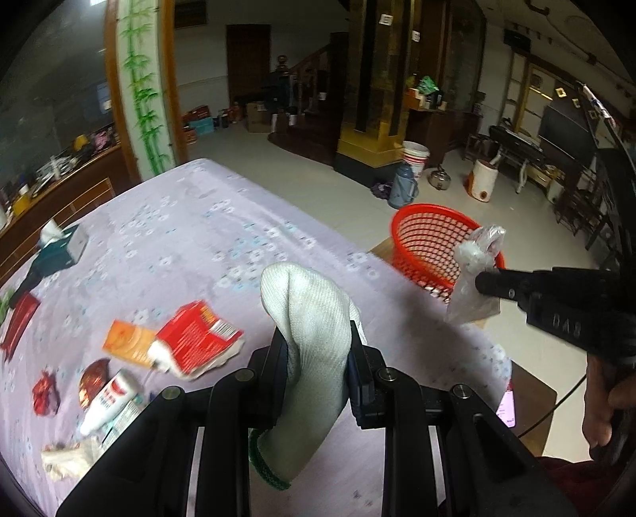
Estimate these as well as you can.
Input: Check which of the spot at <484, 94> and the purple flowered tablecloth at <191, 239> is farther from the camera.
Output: spot at <484, 94>
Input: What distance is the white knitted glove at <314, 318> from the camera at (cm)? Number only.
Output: 10.1
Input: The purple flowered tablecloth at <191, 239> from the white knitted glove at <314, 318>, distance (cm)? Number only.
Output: 35.9
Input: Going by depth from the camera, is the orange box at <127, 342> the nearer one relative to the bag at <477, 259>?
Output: No
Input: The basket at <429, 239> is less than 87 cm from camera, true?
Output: Yes
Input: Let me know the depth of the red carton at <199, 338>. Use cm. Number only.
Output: 24.1
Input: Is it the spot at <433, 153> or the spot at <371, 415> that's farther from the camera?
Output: spot at <433, 153>
